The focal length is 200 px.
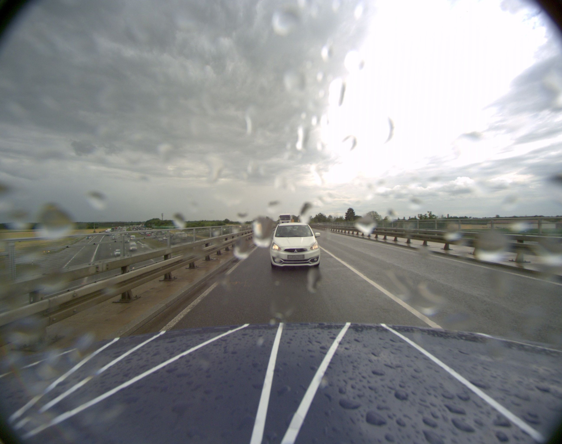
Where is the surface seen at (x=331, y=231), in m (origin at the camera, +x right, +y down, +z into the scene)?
(7.12, 1.02, 28.20)

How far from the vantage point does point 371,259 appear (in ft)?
26.5

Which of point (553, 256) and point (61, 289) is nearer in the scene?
point (61, 289)

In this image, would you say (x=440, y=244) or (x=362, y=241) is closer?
(x=440, y=244)

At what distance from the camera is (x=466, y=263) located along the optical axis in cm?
684

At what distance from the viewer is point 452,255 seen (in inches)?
314

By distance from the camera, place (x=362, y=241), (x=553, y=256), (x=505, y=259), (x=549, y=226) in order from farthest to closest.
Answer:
(x=362, y=241) → (x=549, y=226) → (x=505, y=259) → (x=553, y=256)

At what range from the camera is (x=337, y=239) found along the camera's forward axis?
17071 millimetres

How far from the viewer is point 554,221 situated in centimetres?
755

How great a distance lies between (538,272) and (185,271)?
32.2ft

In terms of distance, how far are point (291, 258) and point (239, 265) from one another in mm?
2491

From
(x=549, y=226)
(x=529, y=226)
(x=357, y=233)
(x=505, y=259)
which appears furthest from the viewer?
(x=357, y=233)

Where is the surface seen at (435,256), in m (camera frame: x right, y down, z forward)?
(6.33, 1.33, 8.11)

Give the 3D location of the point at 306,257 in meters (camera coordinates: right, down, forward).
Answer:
(0.81, 1.07, 6.41)

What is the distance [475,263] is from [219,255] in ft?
31.5

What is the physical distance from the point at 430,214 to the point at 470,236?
57078 mm

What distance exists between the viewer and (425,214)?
53883 mm

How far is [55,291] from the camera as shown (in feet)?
8.37

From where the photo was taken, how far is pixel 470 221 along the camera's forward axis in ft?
35.7

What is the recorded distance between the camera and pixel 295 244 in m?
6.71

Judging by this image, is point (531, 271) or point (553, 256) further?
point (531, 271)

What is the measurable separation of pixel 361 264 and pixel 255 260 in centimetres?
439

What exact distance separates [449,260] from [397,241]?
520cm
